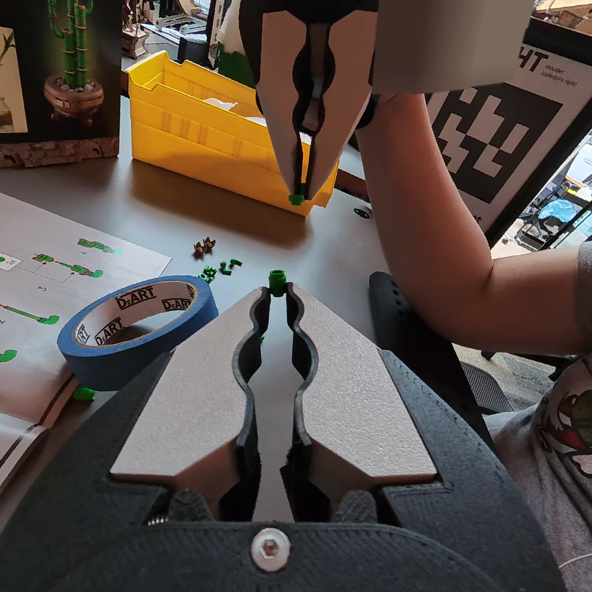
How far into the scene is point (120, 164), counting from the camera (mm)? Around 437 millimetres.
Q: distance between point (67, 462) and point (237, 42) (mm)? I'd say 854 millimetres.
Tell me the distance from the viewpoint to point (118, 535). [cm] Its depth is about 5.1 centimetres.
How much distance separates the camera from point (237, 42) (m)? The depth is 0.715 metres.
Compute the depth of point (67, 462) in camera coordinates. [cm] Depth: 6.2 centimetres.
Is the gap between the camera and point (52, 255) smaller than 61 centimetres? Yep.
